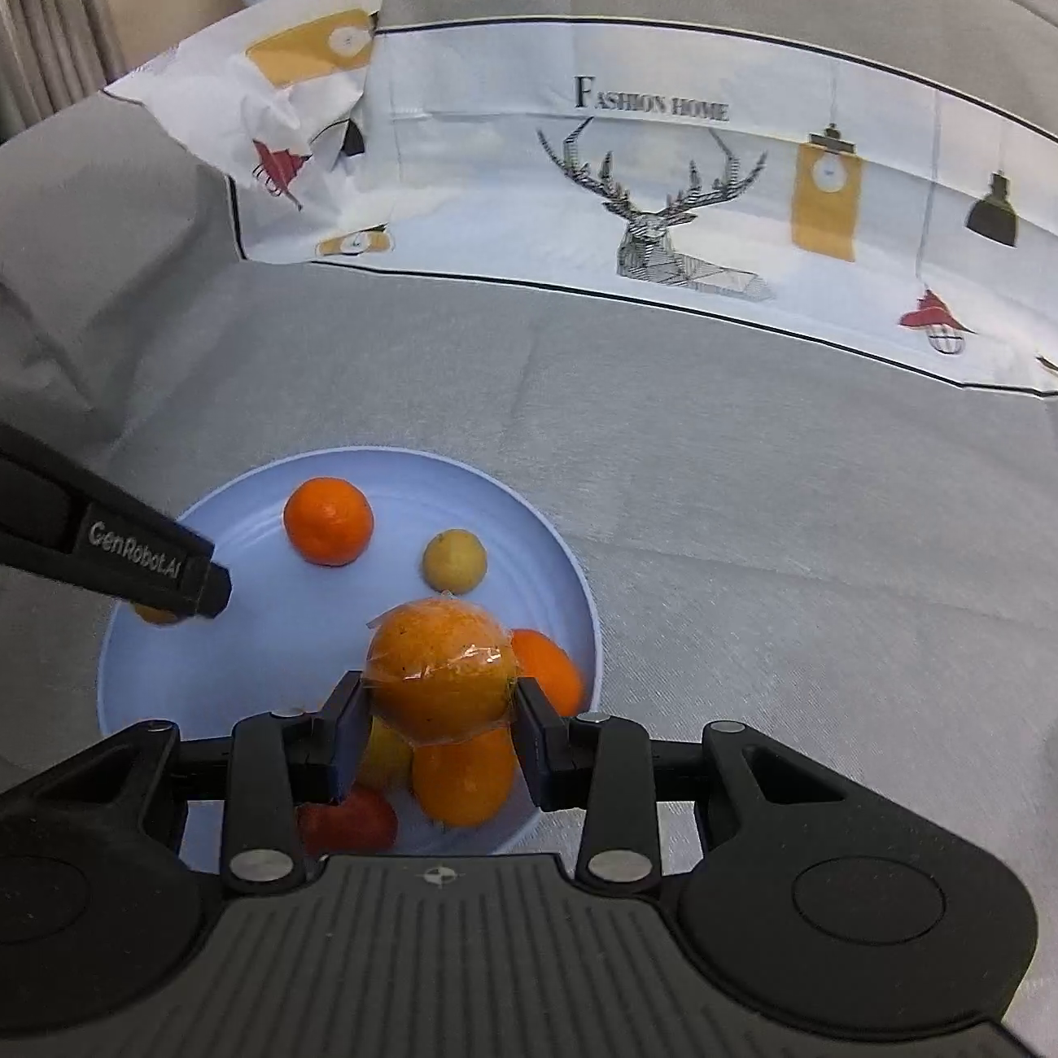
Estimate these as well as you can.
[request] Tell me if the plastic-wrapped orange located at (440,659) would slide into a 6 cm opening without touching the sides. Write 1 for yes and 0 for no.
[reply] 1
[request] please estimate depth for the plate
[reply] 24.2 cm
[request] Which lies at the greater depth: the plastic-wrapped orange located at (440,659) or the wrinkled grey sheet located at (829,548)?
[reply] the wrinkled grey sheet
